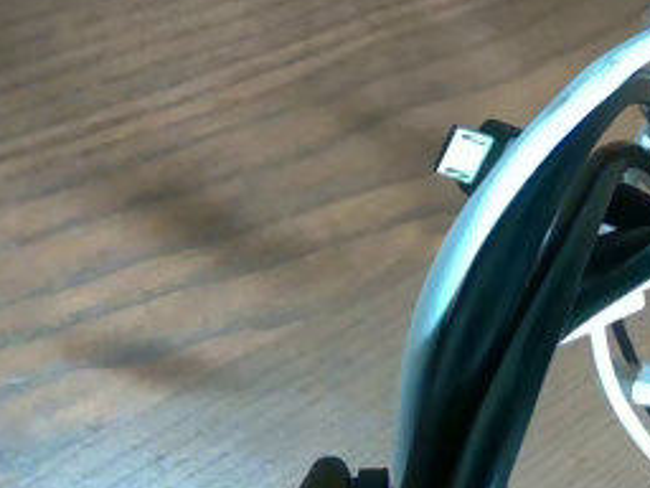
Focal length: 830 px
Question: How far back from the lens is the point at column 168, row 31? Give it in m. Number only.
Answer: 0.278

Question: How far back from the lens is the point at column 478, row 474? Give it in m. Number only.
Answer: 0.085

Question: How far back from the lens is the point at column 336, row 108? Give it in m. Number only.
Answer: 0.298

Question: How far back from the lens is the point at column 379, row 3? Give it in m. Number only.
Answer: 0.306

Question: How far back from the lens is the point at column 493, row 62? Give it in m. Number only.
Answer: 0.322

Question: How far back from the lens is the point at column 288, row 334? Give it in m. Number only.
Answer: 0.286

